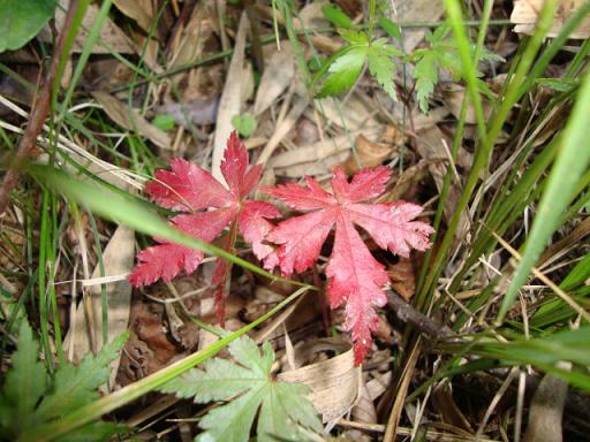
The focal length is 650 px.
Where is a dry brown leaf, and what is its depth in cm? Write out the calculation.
Position in the image: (113, 296)
Endpoints: (76, 362), (129, 229)
Span in the image = √((129 - 76)² + (362 - 229)²) = 143 px
True span ≈ 5.7 cm
Depth = focal length · true span / span in the image = 650 · 5.7 / 143 = 25.9 cm
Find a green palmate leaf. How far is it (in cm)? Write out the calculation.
Position in the image: (80, 381)
Endpoints: (40, 417), (128, 335)
Span in the image = √((128 - 40)² + (417 - 335)²) = 120 px
True span ≈ 3.6 cm
Depth = focal length · true span / span in the image = 650 · 3.6 / 120 = 19.5 cm
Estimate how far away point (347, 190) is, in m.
0.22
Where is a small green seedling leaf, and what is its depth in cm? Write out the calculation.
Position in the image: (440, 61)
Endpoints: (416, 81), (474, 45)
Span in the image = √((474 - 416)² + (81 - 45)²) = 68 px
True span ≈ 2.4 cm
Depth = focal length · true span / span in the image = 650 · 2.4 / 68 = 22.9 cm
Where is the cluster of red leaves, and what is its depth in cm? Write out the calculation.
Position in the image: (292, 231)
Endpoints: (146, 192), (425, 248)
Span in the image = √((425 - 146)² + (248 - 192)²) = 285 px
True span ≈ 9.4 cm
Depth = focal length · true span / span in the image = 650 · 9.4 / 285 = 21.4 cm
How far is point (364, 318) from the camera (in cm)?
20.1
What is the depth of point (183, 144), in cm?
31.4
